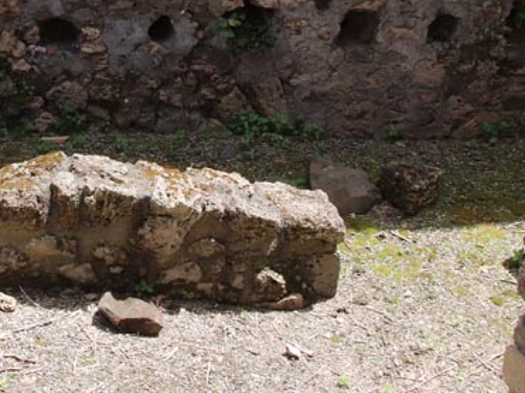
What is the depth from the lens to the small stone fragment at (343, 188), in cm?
578.5
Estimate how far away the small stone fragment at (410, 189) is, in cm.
575.0
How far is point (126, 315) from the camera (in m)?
4.473
